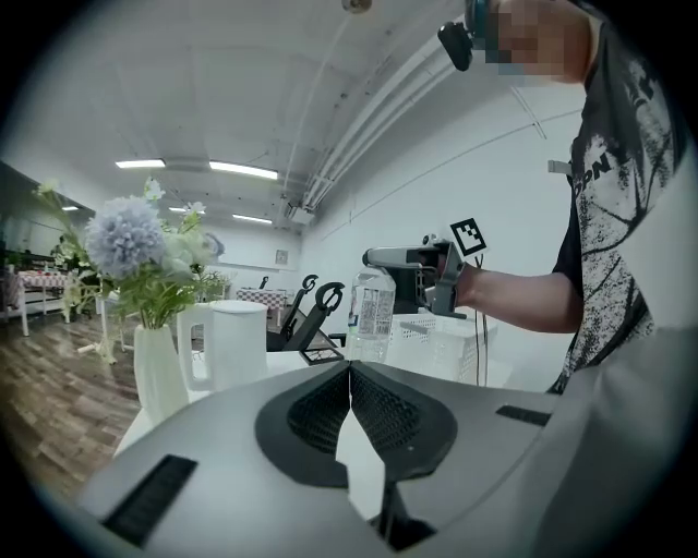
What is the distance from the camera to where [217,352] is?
25.4 cm

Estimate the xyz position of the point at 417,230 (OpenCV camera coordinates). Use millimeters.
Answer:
(631, -461, 1416)

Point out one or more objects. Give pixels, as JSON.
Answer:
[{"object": "bottle", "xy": [374, 315]}]

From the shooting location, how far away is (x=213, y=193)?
387.2 centimetres

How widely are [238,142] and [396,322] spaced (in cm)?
412.5

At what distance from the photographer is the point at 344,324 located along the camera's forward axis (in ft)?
8.500

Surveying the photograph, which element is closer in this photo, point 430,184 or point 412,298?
point 412,298

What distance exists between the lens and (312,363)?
54.2cm

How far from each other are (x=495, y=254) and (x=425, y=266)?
0.990m

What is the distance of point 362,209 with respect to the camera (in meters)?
2.321

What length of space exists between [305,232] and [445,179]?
5.271 meters

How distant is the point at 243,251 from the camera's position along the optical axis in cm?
517.1

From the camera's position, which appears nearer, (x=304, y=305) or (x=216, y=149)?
(x=216, y=149)

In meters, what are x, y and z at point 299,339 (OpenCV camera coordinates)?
(-0.247, 0.297, 0.786)

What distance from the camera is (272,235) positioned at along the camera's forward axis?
5629 millimetres

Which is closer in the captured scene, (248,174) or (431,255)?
(431,255)

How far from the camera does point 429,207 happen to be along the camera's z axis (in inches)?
50.93

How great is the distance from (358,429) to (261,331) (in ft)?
0.984
